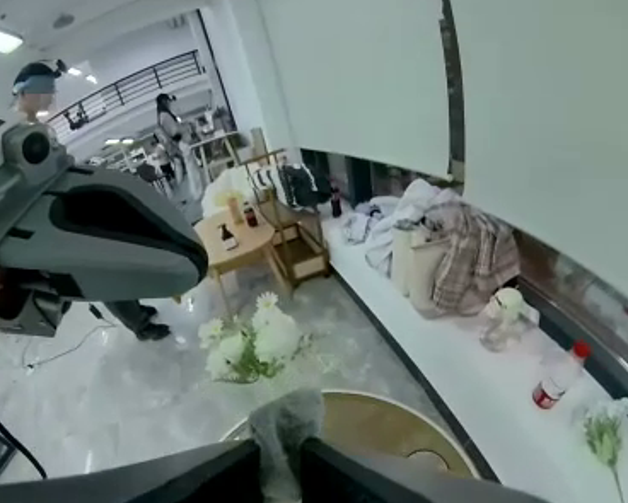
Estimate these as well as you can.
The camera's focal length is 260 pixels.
(1) Between the round gold tabletop located at (400,433) and the spot at (279,152), what's closest to the camera?
Solution: The nearer one is the round gold tabletop located at (400,433).
(2) Quick one: depth of the flowers located at (251,340)?
Solution: Approximately 0.35 metres.
(3) Range to the spot at (287,186)?
Solution: 1.46 metres, roughly.
